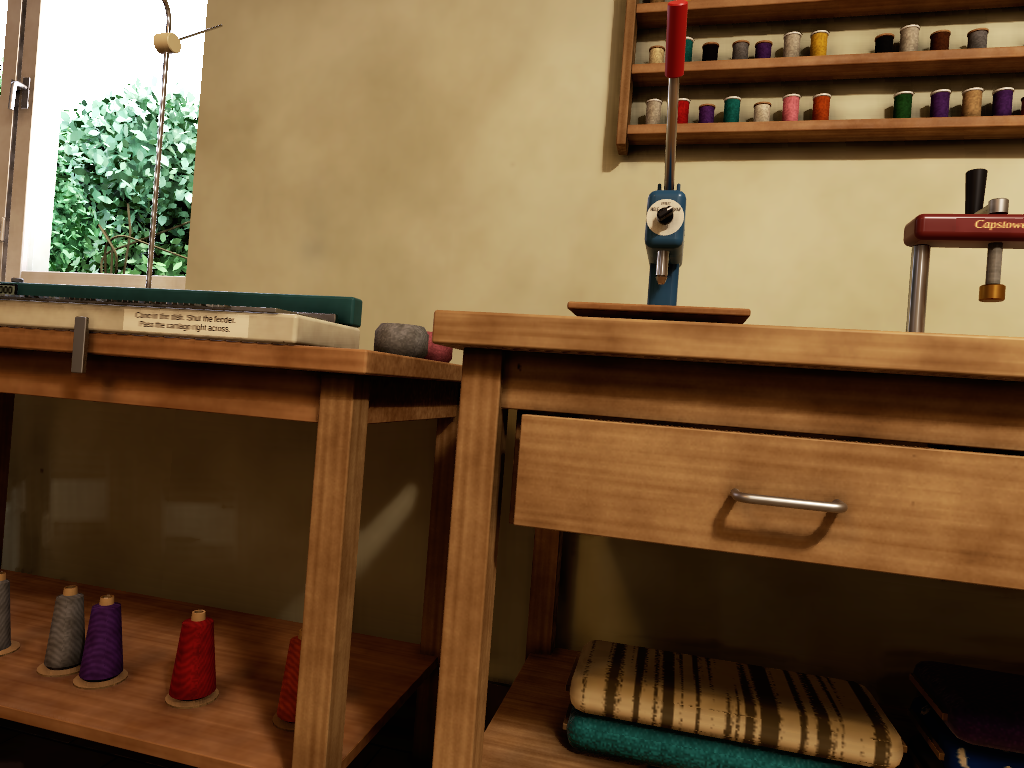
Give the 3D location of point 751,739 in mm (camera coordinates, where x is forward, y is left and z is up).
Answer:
(880, -321, -476)

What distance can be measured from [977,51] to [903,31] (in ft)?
0.419

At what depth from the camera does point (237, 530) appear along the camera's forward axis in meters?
1.556

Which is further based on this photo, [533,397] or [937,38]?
[937,38]

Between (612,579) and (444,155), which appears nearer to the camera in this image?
(612,579)

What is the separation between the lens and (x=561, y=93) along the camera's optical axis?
1.389m

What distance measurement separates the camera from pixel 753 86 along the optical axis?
51.00 inches

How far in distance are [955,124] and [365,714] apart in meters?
1.423

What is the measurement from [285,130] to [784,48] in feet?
3.595

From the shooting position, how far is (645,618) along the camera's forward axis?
1.322m

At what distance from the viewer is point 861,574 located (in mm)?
1229

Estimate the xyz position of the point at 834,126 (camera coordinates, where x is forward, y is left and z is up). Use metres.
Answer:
(1.202, -0.591, 0.472)

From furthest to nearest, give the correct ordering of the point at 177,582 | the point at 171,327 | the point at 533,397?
the point at 177,582 > the point at 171,327 > the point at 533,397

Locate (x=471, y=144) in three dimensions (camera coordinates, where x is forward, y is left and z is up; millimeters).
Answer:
(1435, 89, 524)

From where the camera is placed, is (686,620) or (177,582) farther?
(177,582)

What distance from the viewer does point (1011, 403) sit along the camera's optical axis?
657 mm

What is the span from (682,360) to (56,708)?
1.073m

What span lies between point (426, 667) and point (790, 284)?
3.333 ft

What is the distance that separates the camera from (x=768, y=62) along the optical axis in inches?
48.53

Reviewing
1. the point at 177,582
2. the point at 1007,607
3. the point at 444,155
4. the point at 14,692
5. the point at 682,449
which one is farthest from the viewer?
the point at 177,582

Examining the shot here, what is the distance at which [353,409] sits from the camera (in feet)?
2.850

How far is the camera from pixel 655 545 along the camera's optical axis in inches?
52.01

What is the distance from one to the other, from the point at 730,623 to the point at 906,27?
45.54 inches
